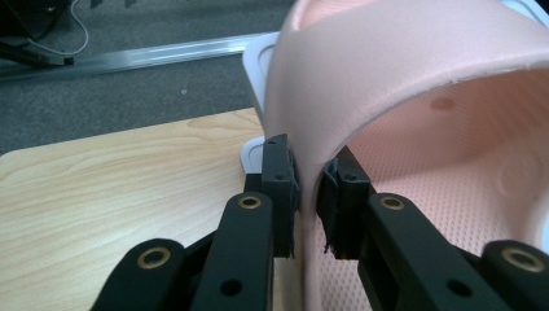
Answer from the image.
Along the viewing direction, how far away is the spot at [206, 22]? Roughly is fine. I'd estimate 124 centimetres.
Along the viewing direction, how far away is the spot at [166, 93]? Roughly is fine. I'd estimate 110 centimetres.
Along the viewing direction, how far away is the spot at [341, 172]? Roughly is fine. I'd estimate 8 centimetres.
